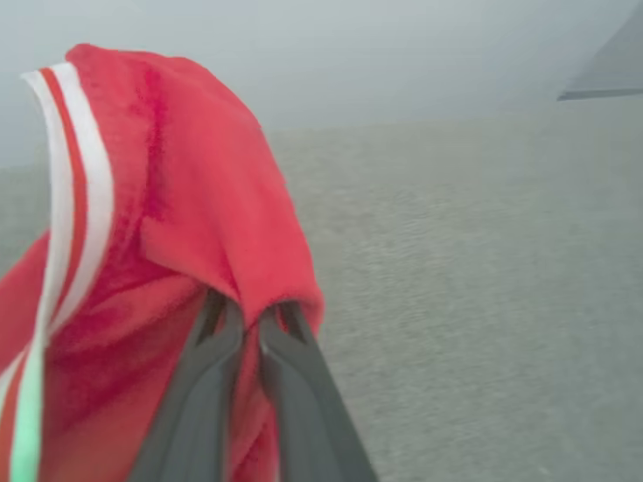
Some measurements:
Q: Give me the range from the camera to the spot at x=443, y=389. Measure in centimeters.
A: 21.8 cm or so.
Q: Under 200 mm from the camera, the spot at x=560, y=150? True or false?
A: false
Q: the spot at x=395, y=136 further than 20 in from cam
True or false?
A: false
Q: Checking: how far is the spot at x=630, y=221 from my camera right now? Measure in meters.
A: Roughly 0.296 m from the viewpoint.
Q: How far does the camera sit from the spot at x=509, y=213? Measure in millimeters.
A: Depth: 282 mm.
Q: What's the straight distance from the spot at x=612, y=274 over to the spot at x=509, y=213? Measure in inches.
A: My estimate is 2.5 in.
